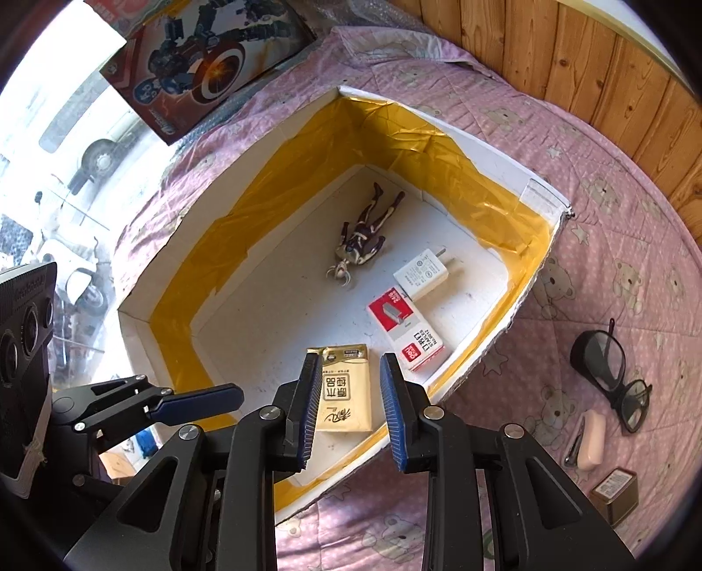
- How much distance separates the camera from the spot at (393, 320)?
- Approximately 234 mm.
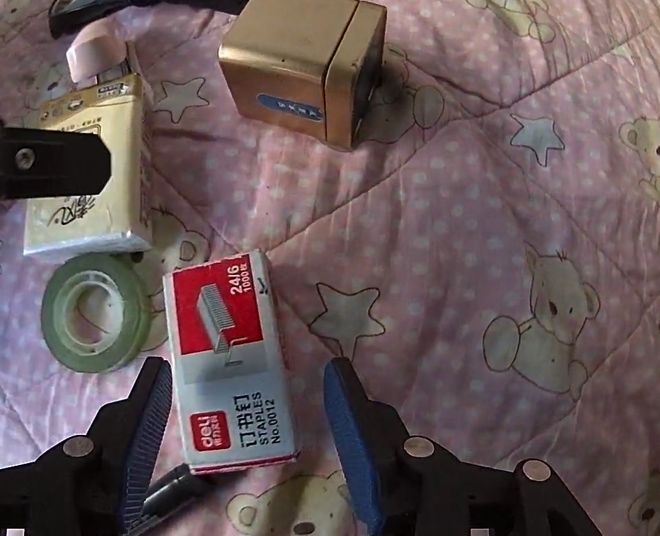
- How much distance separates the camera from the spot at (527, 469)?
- Approximately 74 mm.
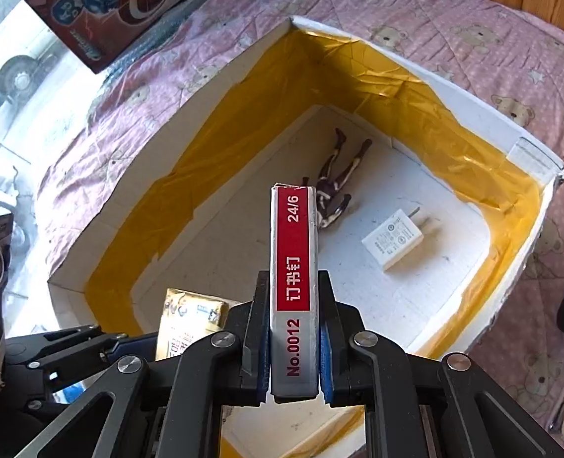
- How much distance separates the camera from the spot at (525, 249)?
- Approximately 114 mm.
